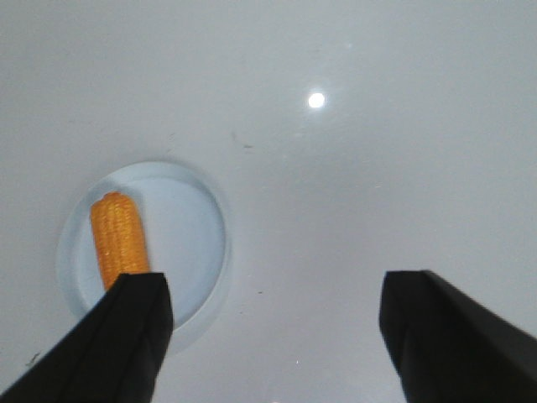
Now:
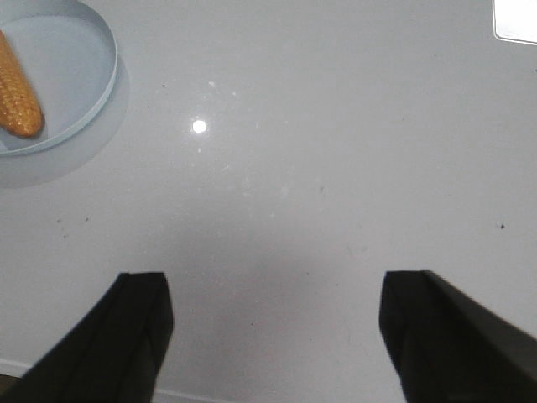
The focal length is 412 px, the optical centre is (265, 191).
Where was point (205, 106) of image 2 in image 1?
[295, 331]
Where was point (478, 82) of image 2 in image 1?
out of view
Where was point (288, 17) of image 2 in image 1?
[404, 244]
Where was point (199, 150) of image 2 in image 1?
[277, 382]
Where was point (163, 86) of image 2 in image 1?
[260, 294]
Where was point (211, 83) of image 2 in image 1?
[305, 305]
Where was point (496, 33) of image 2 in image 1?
out of view
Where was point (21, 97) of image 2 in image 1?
hidden
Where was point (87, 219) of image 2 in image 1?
out of view
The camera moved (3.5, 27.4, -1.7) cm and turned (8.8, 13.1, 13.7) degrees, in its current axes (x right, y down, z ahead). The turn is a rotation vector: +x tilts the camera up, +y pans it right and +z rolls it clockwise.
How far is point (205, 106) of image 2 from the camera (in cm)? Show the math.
In image 1: (295, 331)
Lens distortion: small
With the camera's turn undone = (295, 331) rotated by (-8.8, -13.1, -13.7) degrees = (243, 405)
Parallax in y = 405 - 106 = 299 px
Pixels from centre = 405 - 191 = 214 px
Depth = (focal length * move down - pixels from centre * move ahead) / parallax = (412 * 27.4 - 214 * (-1.7)) / 299 = (11288.8 - (-363.8)) / 299 = 11652.6 / 299 = 39.0 cm
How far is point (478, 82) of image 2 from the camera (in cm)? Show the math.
In image 1: out of view, so can't triangulate
Depth by eye: about 40.0 cm
